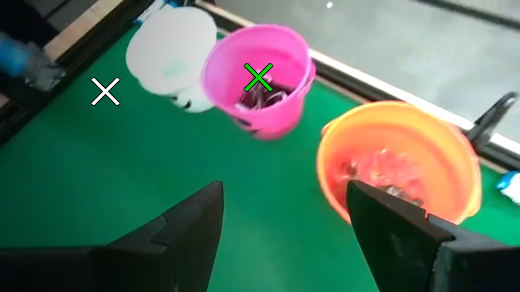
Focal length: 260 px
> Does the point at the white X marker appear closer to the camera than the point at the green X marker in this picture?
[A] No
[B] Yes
[A]
